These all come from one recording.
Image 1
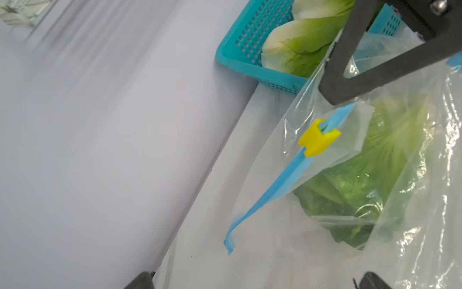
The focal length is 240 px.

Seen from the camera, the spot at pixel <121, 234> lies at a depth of 42.2 cm.
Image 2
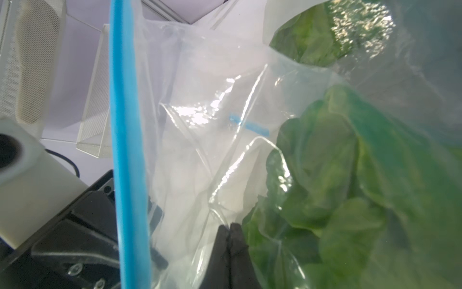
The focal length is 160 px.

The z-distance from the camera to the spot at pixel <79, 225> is 10.9 cm.
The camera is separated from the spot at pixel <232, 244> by 7.6 cm.
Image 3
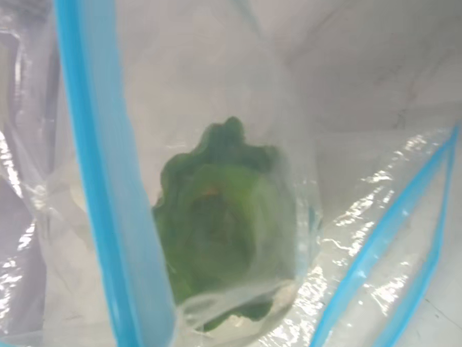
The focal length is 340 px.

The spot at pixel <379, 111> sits 31.0 cm from the camera.
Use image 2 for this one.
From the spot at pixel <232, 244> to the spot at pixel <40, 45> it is 52.2 cm.
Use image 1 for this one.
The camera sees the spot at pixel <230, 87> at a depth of 48.0 cm.
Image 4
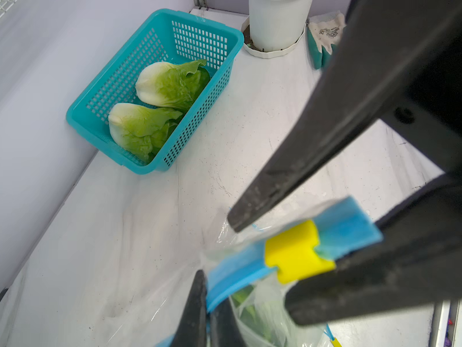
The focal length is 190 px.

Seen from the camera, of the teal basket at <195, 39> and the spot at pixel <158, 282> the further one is the teal basket at <195, 39>.
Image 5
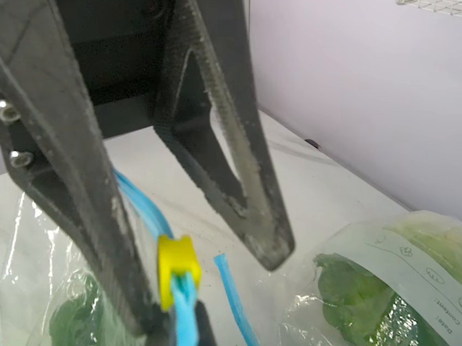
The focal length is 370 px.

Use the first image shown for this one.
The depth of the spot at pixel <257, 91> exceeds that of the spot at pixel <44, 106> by 16.6 cm.
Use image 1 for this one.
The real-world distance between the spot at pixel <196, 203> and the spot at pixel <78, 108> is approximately 23.3 cm.
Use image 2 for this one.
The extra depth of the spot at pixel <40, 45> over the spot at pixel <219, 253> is 26.2 cm.
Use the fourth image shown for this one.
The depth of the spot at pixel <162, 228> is 39.6 cm.
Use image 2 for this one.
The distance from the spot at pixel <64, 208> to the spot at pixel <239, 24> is 43.9 cm.
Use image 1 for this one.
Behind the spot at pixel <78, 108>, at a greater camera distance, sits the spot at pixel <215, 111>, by 13.1 cm.
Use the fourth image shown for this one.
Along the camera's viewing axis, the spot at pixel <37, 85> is 32.8 cm out.
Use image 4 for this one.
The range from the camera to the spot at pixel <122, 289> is 36.3 cm.
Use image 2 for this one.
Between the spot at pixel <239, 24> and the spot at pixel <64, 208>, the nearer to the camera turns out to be the spot at pixel <64, 208>.
